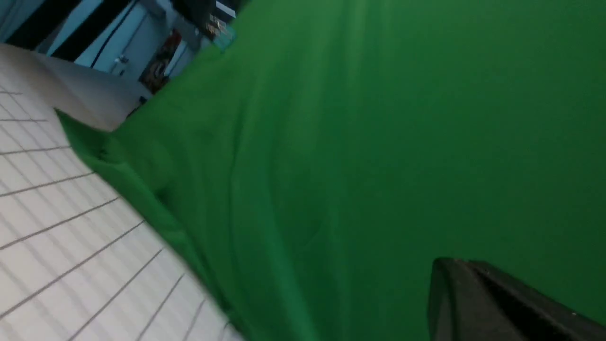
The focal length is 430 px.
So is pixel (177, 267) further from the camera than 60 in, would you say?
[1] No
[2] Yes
1
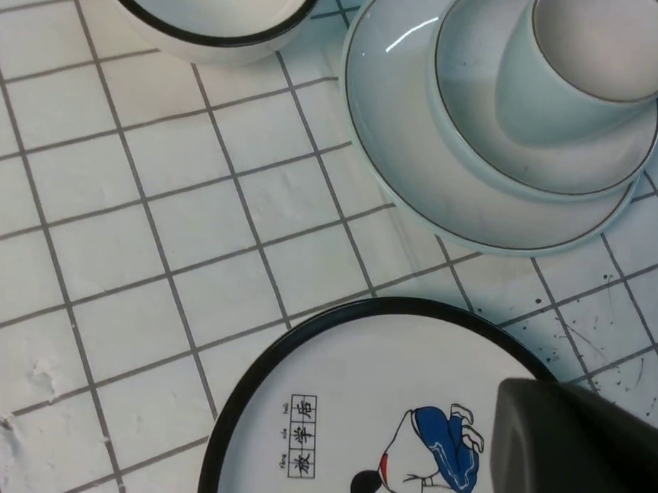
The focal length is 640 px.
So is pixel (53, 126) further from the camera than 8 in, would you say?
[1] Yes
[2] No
1
